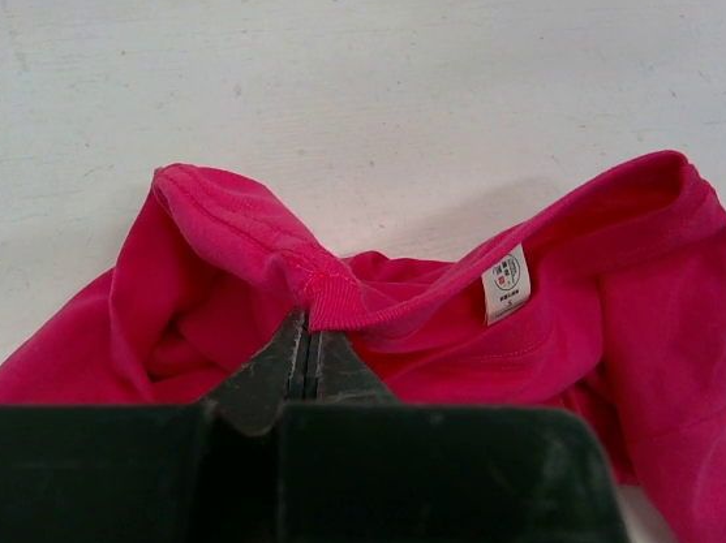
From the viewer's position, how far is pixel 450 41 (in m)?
0.331

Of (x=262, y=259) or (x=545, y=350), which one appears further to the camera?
(x=545, y=350)

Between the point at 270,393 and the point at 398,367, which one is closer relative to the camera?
the point at 270,393

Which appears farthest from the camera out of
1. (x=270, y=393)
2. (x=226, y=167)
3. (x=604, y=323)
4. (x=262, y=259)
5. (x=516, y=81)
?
(x=516, y=81)

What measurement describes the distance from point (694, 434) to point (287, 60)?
28.7 cm

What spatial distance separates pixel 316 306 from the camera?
136mm

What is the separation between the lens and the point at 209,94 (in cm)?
29.0

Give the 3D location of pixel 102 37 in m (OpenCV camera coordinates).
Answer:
(-0.152, -0.137, 0.286)

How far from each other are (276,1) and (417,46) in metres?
0.093

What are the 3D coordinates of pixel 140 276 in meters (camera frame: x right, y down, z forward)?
(-0.098, 0.002, 0.221)

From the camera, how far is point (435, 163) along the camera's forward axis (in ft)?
1.004

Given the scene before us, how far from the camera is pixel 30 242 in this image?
250 millimetres

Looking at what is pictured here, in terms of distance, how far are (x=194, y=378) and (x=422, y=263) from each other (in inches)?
5.04

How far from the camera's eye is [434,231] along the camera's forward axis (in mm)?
294

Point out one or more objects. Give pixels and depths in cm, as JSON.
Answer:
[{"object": "t-shirt", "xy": [554, 337], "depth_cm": 23.3}]

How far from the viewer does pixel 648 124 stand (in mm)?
343

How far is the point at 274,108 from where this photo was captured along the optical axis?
29.5 centimetres

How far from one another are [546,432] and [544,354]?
206 millimetres
